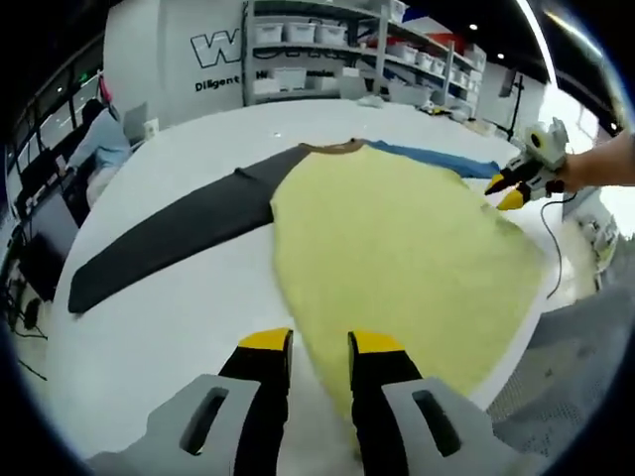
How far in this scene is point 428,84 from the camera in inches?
111.42

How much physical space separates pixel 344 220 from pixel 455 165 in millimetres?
357

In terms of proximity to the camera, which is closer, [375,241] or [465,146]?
[375,241]

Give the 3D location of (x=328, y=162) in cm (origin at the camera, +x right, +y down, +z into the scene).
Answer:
(1.2, -12.3, 33.3)

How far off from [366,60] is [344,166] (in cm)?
314.1

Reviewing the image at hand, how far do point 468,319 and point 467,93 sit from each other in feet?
17.203

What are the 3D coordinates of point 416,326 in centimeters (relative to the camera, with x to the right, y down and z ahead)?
(7.5, 7.1, 14.3)

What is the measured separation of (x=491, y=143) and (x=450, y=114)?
1.295 ft

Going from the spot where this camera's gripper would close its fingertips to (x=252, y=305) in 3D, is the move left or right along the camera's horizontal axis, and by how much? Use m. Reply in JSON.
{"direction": "left", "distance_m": 0.052}

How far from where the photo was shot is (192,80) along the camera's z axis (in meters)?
1.562

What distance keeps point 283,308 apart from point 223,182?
0.729 feet

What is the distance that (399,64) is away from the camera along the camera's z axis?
7.885 feet

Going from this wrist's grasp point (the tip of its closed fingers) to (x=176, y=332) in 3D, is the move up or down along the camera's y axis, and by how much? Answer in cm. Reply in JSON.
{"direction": "down", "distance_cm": 2.8}

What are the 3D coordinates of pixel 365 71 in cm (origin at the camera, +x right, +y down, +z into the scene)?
(63.9, -240.4, 232.8)

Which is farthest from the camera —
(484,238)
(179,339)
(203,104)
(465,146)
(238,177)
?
(203,104)

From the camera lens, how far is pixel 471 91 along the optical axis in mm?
2712

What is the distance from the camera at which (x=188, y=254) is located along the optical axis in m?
0.186

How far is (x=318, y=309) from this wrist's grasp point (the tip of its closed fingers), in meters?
0.031

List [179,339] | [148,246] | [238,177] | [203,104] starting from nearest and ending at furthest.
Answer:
[179,339], [148,246], [238,177], [203,104]

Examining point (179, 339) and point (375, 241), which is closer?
point (179, 339)

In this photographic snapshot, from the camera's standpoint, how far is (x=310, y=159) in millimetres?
339

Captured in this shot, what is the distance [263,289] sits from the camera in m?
0.166

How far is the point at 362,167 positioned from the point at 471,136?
35.22 inches

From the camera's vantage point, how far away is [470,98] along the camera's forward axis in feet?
9.981

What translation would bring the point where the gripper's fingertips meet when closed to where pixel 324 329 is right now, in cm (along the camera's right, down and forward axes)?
(0.5, 1.7, 1.9)

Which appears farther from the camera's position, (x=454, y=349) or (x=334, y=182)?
(x=334, y=182)

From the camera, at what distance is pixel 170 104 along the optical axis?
158.2cm
